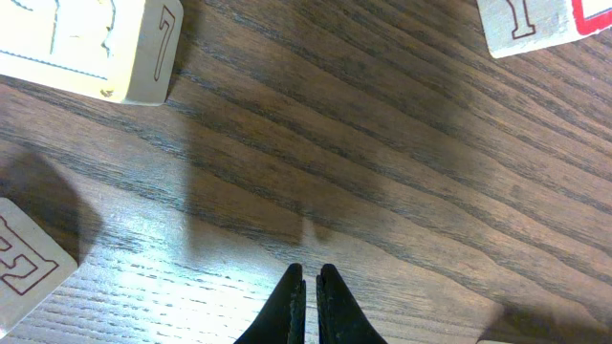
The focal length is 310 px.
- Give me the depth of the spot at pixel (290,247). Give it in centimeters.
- It's 10.8 centimeters away.
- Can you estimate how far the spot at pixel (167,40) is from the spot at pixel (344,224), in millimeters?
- Just about 78 millimeters.
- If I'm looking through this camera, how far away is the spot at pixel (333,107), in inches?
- 4.0 inches from the camera.
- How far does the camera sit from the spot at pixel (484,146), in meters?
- Roughly 0.114 meters.
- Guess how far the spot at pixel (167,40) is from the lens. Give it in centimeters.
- The depth is 8.0 centimeters.
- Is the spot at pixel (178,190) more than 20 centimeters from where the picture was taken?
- no
